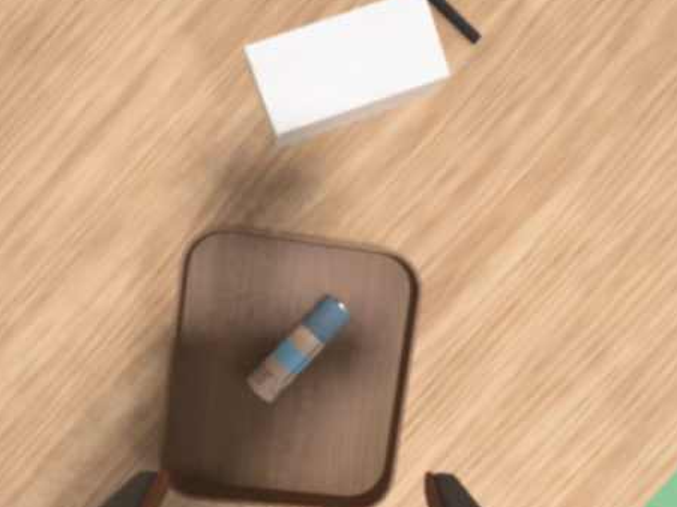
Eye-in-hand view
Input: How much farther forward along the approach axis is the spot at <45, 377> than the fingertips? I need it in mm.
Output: 186
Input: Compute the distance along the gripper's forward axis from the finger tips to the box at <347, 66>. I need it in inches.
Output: 8.0
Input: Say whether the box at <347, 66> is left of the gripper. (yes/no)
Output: No
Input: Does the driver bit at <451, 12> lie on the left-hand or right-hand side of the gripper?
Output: right
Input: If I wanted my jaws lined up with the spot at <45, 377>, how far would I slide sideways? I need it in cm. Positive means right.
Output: -15.3
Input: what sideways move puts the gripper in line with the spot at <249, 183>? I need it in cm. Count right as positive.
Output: -4.1
